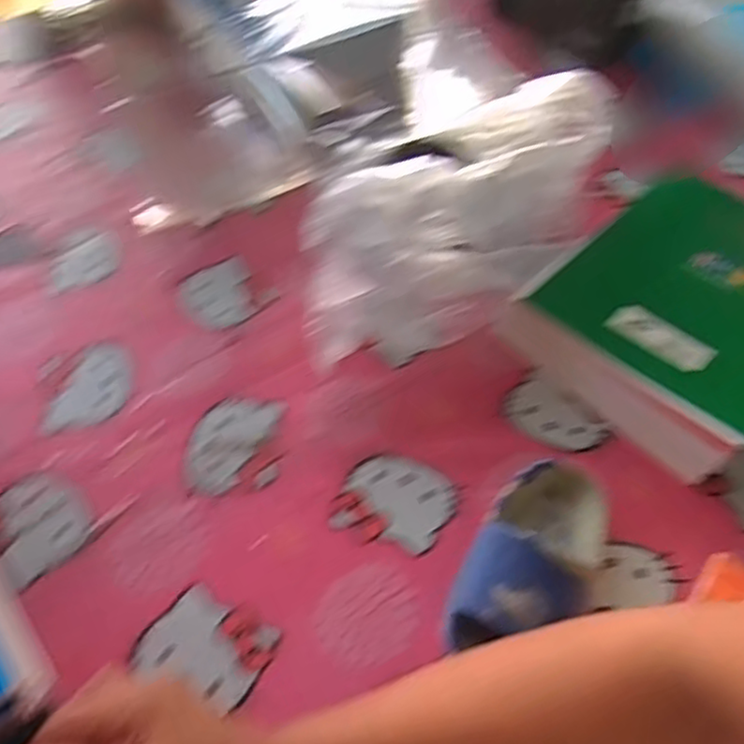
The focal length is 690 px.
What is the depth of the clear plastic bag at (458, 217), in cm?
60.6
